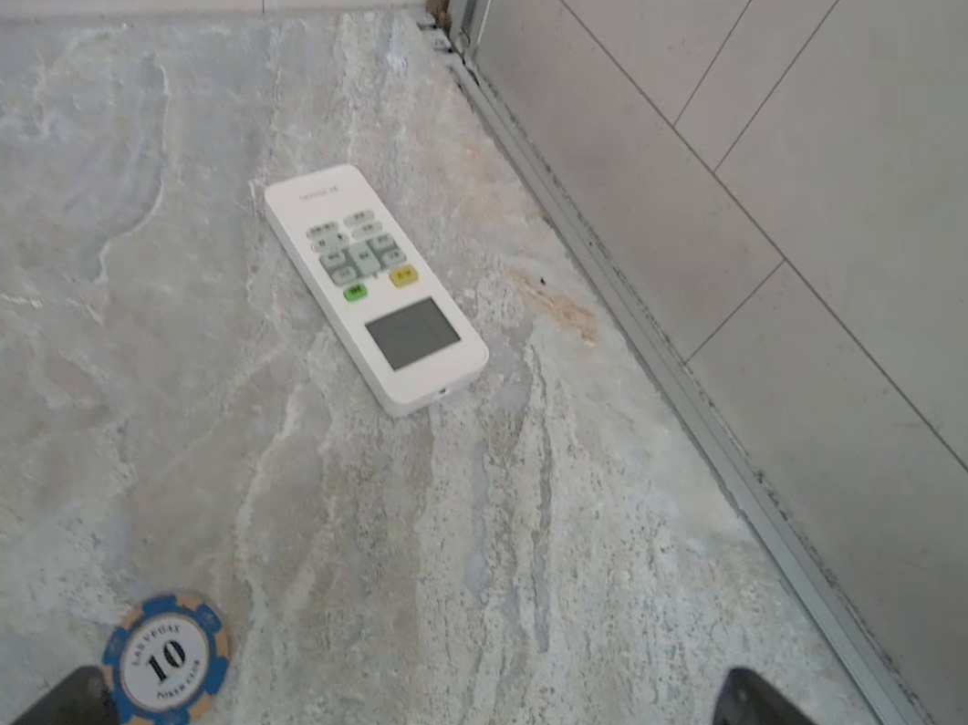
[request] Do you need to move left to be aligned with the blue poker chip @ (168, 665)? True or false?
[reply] true
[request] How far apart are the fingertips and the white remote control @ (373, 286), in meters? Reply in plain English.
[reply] Straight-line range from the fingertips to the white remote control @ (373, 286): 0.215 m.
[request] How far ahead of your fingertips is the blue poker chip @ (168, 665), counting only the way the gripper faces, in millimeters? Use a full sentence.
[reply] Depth-wise, along the approach, the blue poker chip @ (168, 665) lies in front of the fingers by 81 mm.
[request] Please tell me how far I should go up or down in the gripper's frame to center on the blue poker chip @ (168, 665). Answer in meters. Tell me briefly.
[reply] Go 0.094 m down.
